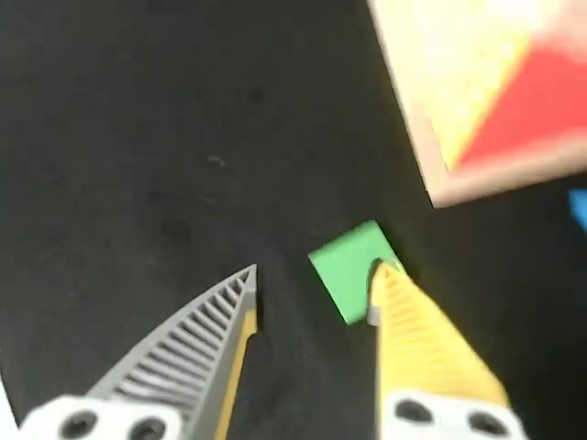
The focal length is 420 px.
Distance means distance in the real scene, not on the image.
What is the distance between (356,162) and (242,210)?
6.2cm

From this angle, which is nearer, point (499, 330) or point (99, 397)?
point (99, 397)

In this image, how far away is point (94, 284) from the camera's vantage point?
0.763 ft

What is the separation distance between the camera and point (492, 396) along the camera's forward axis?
0.258ft

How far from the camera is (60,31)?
234mm

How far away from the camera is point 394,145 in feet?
0.649

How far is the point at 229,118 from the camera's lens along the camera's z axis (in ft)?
0.699

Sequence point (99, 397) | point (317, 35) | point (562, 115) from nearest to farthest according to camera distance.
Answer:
point (99, 397)
point (562, 115)
point (317, 35)

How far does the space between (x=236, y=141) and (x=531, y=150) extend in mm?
137

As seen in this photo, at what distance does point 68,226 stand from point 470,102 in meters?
0.217

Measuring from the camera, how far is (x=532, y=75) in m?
0.184

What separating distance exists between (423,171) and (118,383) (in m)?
0.158

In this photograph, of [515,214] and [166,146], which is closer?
[515,214]

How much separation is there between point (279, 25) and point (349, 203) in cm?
9.5

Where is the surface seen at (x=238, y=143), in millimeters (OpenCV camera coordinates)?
(-23, -36, 213)

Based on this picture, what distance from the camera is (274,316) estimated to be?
0.212 m

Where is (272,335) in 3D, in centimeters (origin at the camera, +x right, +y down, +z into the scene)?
(-0.5, 6.1, 21.2)

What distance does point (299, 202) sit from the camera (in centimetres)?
20.8

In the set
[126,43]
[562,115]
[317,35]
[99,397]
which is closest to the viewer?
[99,397]

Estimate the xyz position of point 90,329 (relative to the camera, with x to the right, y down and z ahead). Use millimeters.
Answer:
(-108, 64, 234)

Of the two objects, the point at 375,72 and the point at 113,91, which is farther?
the point at 113,91

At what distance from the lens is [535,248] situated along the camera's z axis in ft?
0.615

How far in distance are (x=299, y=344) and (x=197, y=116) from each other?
127 millimetres
